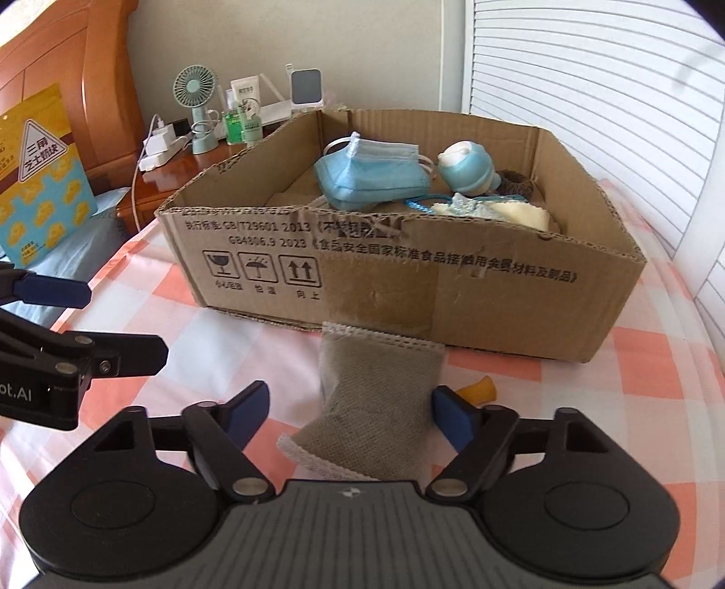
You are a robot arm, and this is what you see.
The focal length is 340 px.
Q: From point x=394, y=264, how far is point x=491, y=69? Give it in metres. No need to be exact. Digits only.
A: 0.76
Q: Where in the image do you see a grey pouch, and how far from the camera (in metres)? If something is missing from the image, reply "null".
A: x=376, y=403, 0.14 m
